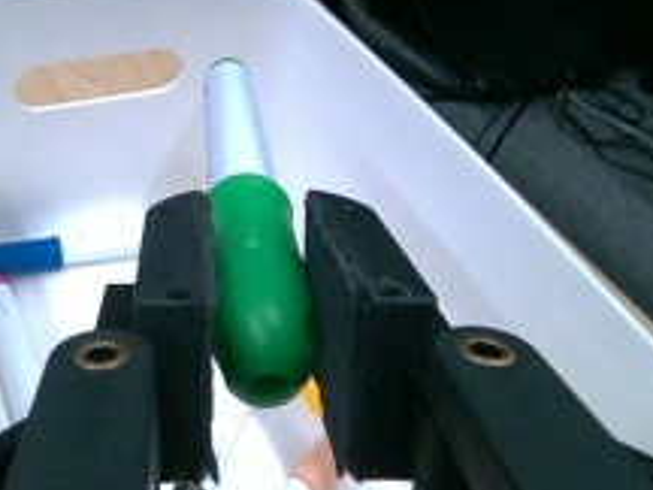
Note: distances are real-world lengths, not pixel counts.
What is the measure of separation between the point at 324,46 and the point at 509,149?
59.89 inches

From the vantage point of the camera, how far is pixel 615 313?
22.7cm

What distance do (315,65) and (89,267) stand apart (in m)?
0.157

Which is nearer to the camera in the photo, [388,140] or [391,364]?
[391,364]

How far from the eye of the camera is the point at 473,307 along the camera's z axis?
27.7 cm

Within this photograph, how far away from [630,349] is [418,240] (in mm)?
91

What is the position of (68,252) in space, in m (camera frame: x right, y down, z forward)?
(-0.133, 0.004, 0.324)

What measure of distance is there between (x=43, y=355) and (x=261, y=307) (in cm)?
24.4

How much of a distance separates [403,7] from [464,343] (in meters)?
1.696

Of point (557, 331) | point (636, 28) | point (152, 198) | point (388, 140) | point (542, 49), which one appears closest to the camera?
point (557, 331)

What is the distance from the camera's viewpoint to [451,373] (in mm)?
71

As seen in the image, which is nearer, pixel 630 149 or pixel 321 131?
pixel 321 131

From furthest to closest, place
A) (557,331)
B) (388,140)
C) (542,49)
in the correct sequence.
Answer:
(542,49) > (388,140) > (557,331)

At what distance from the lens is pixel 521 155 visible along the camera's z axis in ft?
5.738

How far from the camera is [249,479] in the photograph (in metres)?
0.297

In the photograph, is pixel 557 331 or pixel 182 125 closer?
pixel 557 331

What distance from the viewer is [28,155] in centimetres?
29.8

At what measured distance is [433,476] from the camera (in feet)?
0.256

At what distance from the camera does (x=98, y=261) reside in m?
0.336

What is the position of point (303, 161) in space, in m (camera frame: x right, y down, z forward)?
(-0.012, -0.043, 0.338)

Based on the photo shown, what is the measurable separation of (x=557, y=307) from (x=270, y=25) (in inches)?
7.03

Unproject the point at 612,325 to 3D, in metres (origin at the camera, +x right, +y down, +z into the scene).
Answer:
(0.088, 0.025, 0.230)

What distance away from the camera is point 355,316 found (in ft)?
0.258
